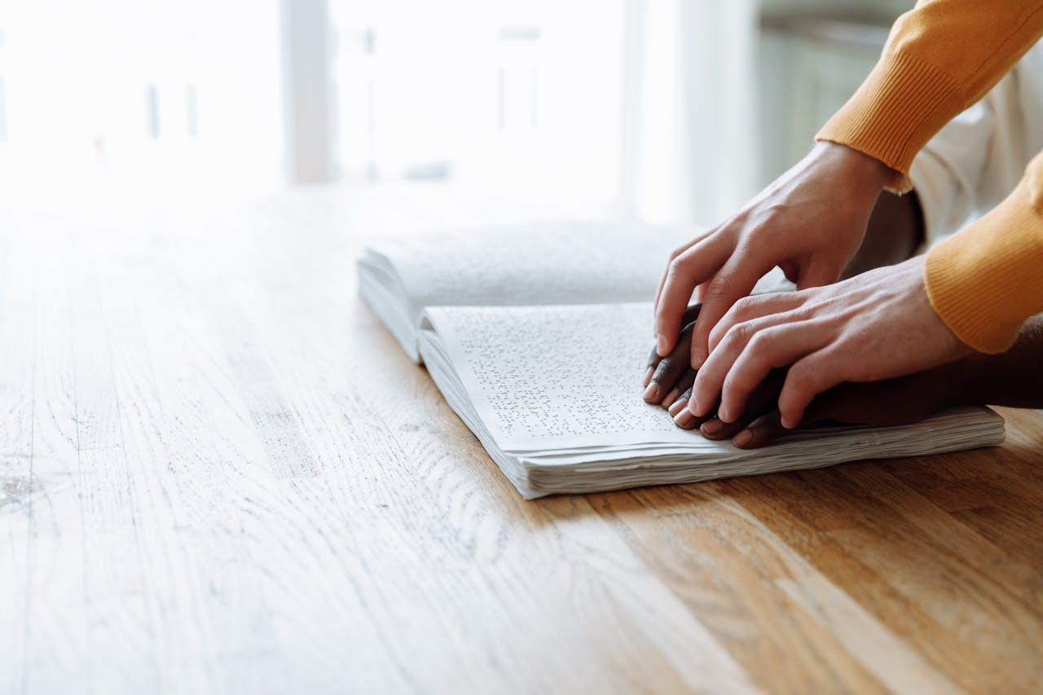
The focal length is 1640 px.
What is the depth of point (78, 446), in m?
1.024
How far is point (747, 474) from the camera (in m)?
0.987
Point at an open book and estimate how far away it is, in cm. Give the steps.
Location: (583, 358)
Opposite edges: (358, 279), (1001, 442)
Span in the image = √((1001 - 358)² + (442 - 279)²) = 663 px
Actual span ≈ 45.0 cm
Distance from the camera = focal length × actual span / span in the image = 1640 × 45.0 / 663 = 111.3 cm
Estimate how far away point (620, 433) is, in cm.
99.0
